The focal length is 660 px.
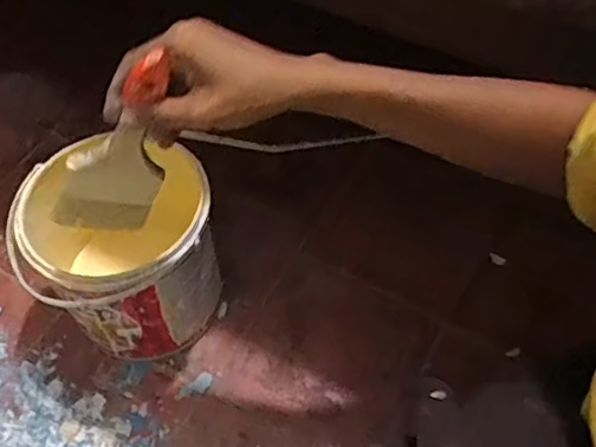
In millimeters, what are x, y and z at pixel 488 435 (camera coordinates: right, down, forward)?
(106, 118, 366)

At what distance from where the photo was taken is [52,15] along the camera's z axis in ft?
3.180

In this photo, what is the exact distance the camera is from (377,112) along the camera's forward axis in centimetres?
44.1

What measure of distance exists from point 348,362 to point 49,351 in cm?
33.2

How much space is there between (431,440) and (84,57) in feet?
2.750

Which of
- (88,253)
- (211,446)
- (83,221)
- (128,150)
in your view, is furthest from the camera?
(88,253)

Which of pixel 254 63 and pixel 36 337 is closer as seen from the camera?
pixel 254 63

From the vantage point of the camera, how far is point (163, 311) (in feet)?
2.158

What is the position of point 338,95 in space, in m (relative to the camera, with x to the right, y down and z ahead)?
(0.027, -0.084, 0.431)

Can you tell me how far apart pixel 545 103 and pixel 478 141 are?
1.94 inches

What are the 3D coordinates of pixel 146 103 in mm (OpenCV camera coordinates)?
(-103, -81, 448)

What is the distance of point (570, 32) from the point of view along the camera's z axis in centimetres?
49.6

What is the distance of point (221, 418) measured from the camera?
698mm

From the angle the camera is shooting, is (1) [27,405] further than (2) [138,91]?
Yes

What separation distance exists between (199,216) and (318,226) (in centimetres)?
22.9

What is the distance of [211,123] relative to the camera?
43.8 cm

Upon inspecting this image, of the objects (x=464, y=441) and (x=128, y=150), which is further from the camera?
(x=128, y=150)

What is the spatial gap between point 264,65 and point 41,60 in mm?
675

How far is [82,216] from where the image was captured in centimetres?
54.0

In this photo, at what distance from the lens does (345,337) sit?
0.743 metres

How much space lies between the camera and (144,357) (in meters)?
0.725

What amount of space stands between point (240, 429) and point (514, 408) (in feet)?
1.184

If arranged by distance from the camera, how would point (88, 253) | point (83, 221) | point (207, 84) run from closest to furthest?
point (207, 84)
point (83, 221)
point (88, 253)
